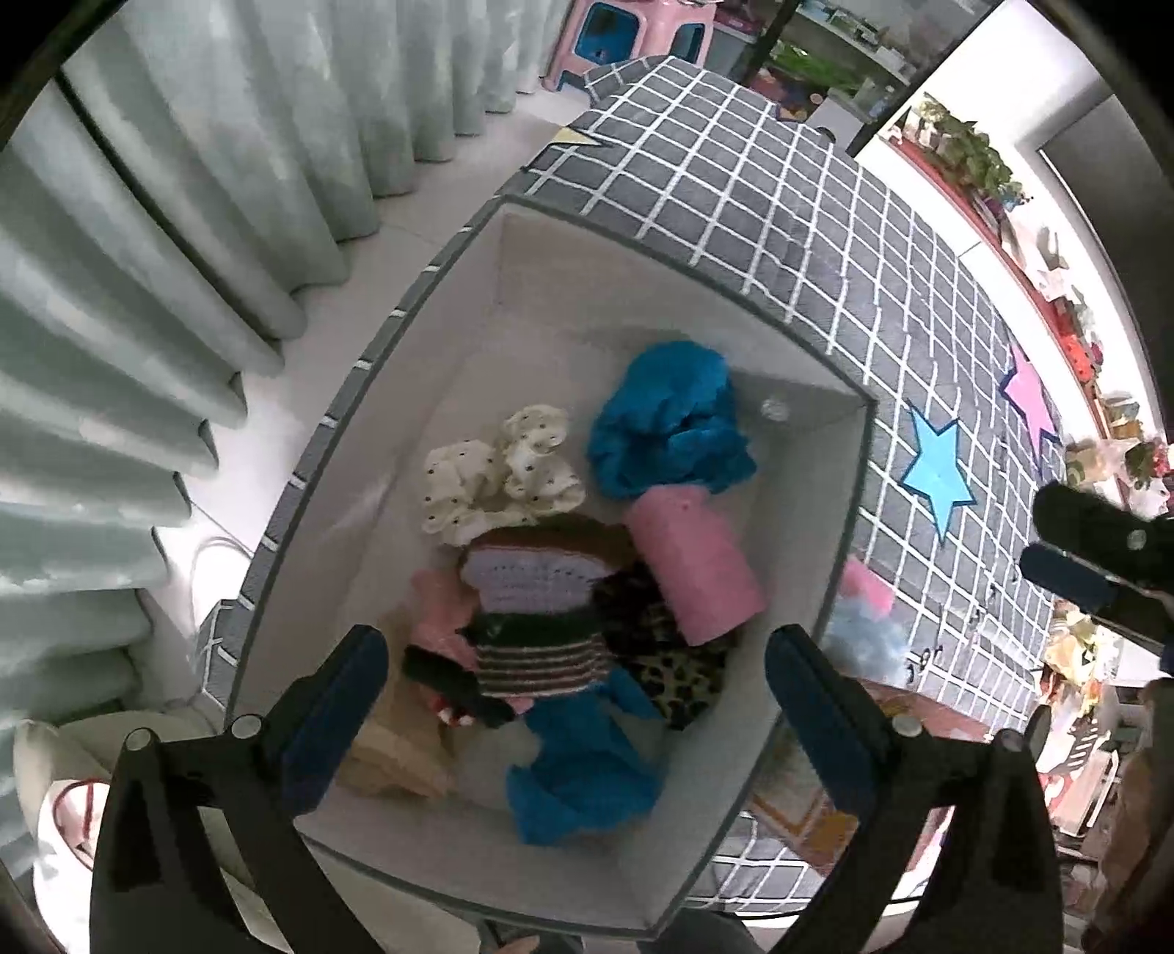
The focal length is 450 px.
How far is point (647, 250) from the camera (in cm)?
17.1
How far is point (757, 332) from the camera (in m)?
0.186
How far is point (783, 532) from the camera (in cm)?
22.0
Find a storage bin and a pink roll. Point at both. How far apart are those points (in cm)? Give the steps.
Storage bin: at (515, 242), depth ≈ 19.0 cm
Pink roll: at (695, 569), depth ≈ 18.0 cm
Difference across the image ≈ 17.1 cm
Depth difference = 19.0 - 18.0 = 1.0 cm
Distance = sqrt(difference across the image^2 + depth difference^2) = sqrt(17.1^2 + 1.0^2) = 17.1 cm
